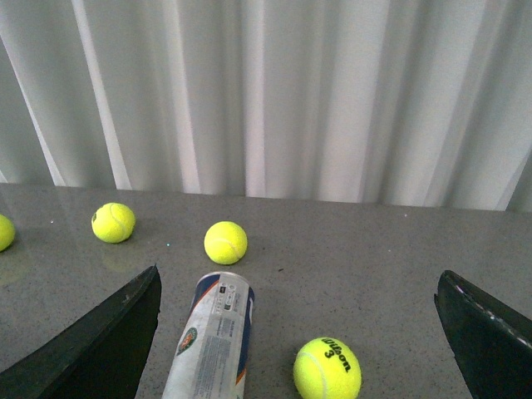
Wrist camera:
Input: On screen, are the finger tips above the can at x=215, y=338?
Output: Yep.
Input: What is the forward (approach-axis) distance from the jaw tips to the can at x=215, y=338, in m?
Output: 0.136 meters.
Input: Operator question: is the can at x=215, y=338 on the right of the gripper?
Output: Nope.
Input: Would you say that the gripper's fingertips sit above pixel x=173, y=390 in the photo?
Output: Yep.
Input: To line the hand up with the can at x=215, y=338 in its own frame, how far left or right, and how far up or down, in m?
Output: Left: 0.058 meters, down: 0.205 meters.
